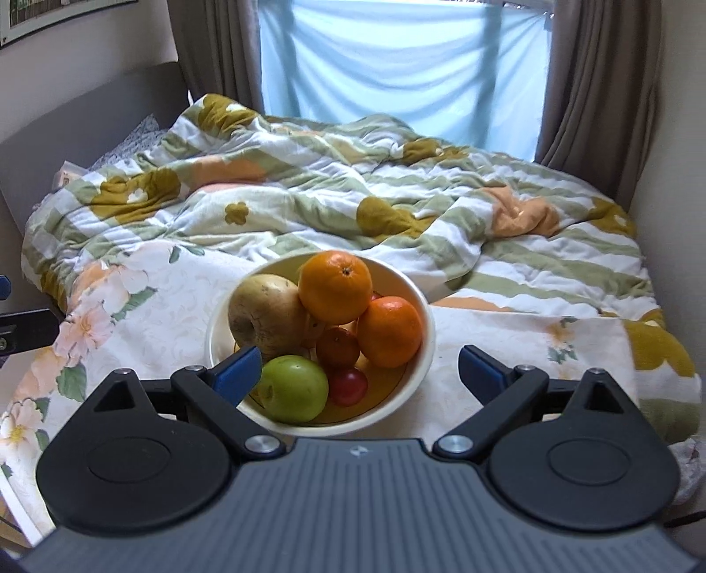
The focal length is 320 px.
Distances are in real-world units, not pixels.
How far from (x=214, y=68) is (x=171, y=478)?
5.236 feet

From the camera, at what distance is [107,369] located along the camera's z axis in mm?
255

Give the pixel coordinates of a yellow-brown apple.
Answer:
(264,315)

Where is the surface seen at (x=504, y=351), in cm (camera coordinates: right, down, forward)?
(13.7, 7.5, 27.7)

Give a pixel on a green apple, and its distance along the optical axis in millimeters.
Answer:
(293,388), 207 millimeters

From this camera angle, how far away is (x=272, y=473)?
4.8 centimetres

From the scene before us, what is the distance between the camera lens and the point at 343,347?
9.83 inches

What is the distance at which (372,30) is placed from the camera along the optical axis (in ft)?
3.601

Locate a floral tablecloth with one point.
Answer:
[146, 318]

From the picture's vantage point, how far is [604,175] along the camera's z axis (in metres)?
0.964

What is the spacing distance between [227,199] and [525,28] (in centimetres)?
123.3

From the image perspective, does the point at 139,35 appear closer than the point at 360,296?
No

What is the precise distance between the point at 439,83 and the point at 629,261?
995mm

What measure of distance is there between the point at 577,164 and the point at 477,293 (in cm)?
88.3

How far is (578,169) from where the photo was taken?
101.0cm

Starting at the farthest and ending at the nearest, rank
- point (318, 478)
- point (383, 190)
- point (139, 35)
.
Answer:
point (139, 35), point (383, 190), point (318, 478)

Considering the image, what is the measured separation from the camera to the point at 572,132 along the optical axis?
36.70 inches

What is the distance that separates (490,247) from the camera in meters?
0.681

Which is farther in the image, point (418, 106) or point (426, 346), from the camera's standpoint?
point (418, 106)

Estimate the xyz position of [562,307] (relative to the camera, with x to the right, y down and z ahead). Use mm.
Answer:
(349, 63, 478)
